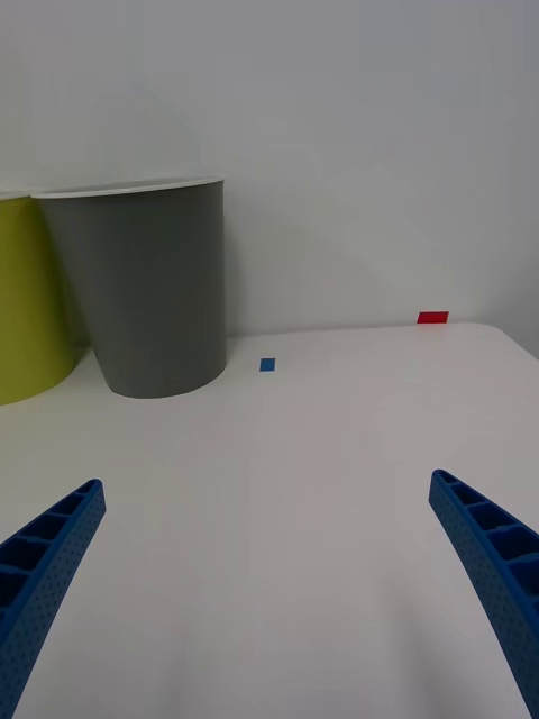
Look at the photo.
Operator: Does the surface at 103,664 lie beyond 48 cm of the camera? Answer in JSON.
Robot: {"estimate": false}
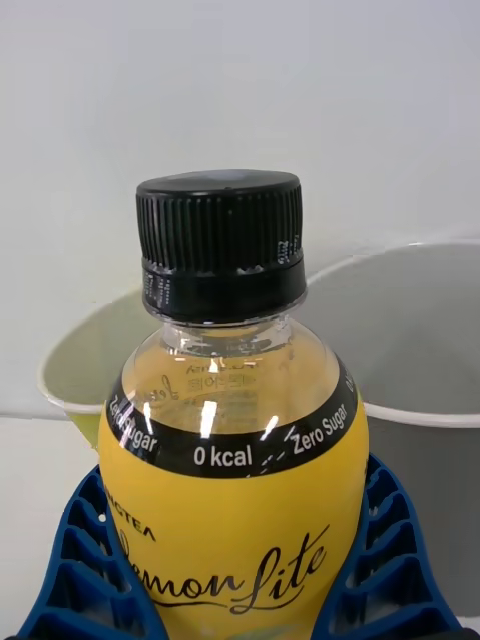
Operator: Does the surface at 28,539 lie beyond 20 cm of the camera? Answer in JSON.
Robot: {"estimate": true}
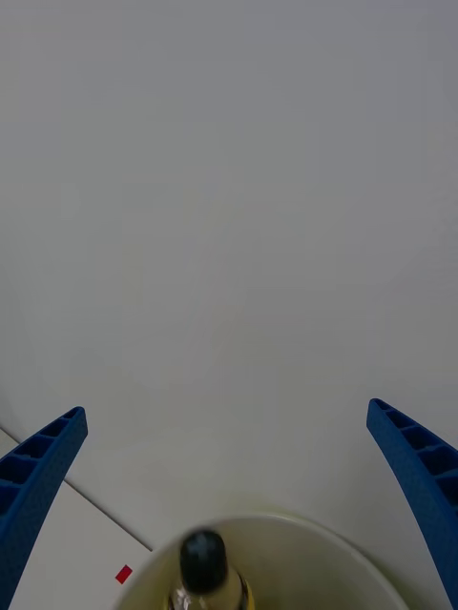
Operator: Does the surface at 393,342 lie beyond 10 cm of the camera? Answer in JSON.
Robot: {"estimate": true}
